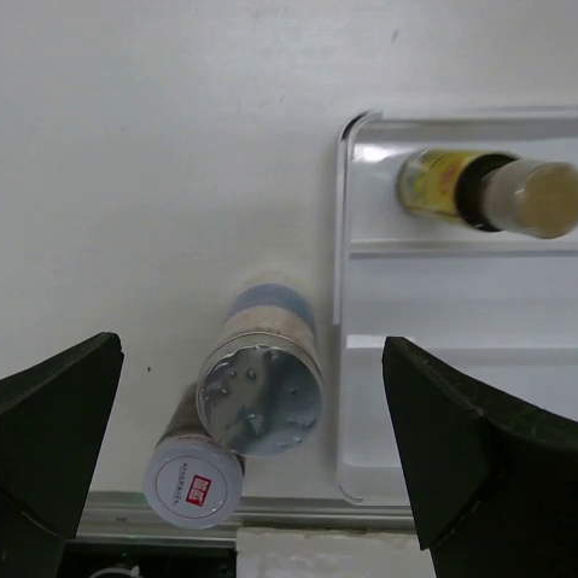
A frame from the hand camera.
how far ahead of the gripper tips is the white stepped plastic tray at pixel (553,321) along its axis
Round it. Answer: Around 0.12 metres
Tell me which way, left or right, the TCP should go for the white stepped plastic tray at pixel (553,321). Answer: Right
